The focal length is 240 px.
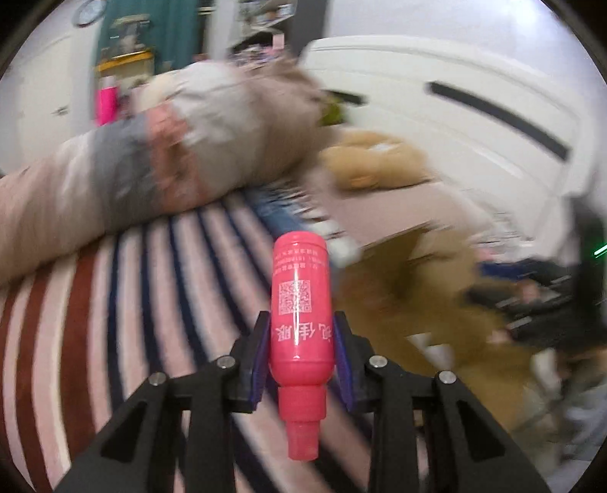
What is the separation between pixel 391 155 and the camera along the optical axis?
21.41 inches

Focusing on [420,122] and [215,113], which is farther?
[420,122]

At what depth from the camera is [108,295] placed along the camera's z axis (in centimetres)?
30.2

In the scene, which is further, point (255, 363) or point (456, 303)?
point (456, 303)

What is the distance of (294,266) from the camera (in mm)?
121

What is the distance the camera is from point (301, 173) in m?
0.660

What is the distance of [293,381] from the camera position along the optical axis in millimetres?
89

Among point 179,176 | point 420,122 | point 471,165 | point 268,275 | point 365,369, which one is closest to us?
point 365,369

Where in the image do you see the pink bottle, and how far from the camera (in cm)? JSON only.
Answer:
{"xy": [301, 323], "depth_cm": 10.4}

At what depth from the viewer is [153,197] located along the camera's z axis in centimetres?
43.2

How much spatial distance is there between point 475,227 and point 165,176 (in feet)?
2.386

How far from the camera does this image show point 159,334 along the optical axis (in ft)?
0.899

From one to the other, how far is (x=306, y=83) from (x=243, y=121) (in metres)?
0.278

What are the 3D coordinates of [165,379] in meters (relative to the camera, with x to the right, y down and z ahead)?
(-0.049, 0.046, 0.062)

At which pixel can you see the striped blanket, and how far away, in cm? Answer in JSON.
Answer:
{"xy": [123, 304], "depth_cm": 29.7}

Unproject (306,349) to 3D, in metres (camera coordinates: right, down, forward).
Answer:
(0.001, 0.045, 0.096)

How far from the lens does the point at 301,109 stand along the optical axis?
1.736ft

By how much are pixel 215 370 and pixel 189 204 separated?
0.522 m

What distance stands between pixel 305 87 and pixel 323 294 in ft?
2.154
